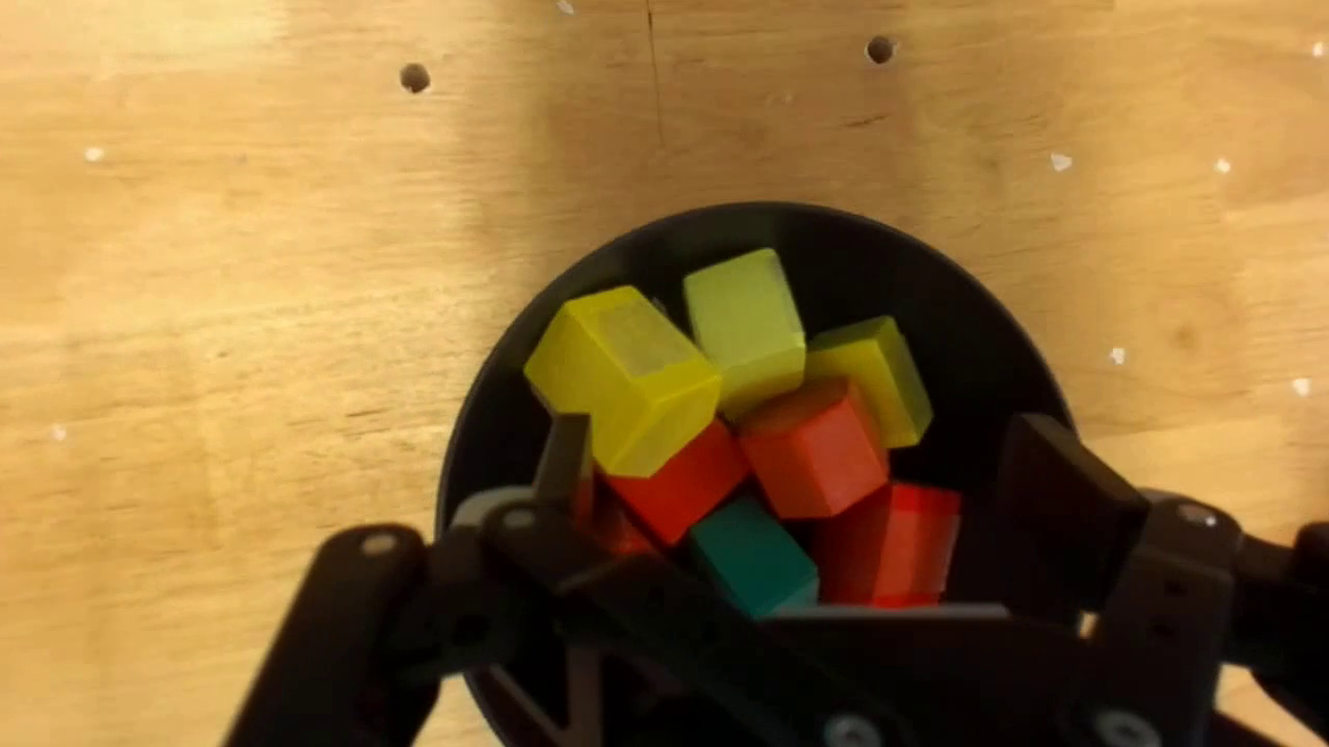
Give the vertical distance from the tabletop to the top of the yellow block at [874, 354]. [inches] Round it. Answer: It reaches 2 inches.
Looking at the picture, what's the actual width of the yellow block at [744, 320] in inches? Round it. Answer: Probably around 1 inch.
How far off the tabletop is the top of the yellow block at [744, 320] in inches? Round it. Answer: Its top is 2 inches up.
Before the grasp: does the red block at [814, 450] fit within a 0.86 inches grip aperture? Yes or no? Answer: no
